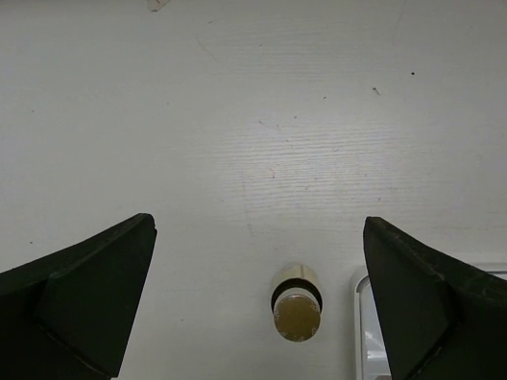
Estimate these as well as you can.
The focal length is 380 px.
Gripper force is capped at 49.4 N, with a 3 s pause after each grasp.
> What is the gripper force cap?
49.4 N
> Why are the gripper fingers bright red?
They aren't; they're black.
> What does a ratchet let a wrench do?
It lets the wrench turn a fastener one way while swinging back freely the other way.
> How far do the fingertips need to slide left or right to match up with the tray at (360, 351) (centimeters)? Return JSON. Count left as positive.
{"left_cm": -8}
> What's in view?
Gripper fingers, a small round-topped object, part of a tray, a tabletop
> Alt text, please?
Two dark gripper fingers over a pale, scuffed tabletop with a small brown-topped object and the corner of a tray.
